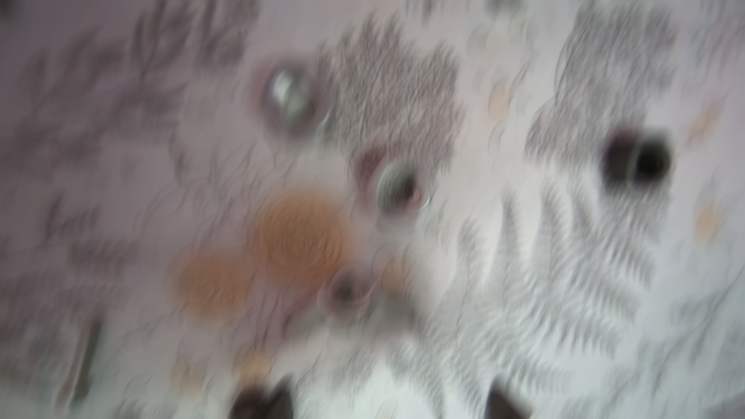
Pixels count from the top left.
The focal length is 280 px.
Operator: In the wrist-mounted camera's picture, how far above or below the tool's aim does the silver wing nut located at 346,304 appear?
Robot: 1.4 centimeters up
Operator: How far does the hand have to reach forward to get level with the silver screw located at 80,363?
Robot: approximately 1.6 centimeters
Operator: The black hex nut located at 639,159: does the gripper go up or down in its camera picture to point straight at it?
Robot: up
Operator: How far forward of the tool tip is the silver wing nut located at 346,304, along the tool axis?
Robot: approximately 2.6 centimeters
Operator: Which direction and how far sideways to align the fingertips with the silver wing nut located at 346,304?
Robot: 1.9 centimeters left
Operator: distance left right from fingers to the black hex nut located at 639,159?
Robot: 10.3 centimeters right
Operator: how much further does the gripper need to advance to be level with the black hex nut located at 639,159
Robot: approximately 5.7 centimeters
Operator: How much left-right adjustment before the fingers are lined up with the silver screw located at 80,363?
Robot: 12.5 centimeters left
